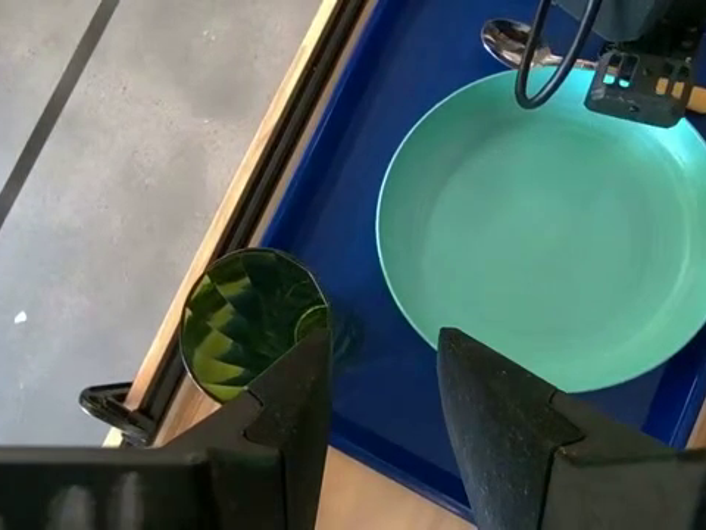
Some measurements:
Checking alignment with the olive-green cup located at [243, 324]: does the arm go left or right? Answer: left
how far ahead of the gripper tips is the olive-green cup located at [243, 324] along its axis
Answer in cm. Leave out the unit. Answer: 19.5
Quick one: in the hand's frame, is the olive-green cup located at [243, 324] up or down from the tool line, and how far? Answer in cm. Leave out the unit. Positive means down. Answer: 9.1
